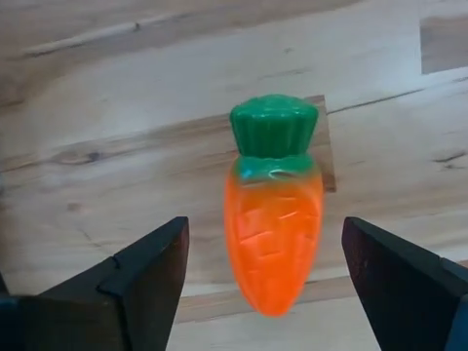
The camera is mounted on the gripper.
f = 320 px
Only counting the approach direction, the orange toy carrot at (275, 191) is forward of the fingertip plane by 1.7 cm.
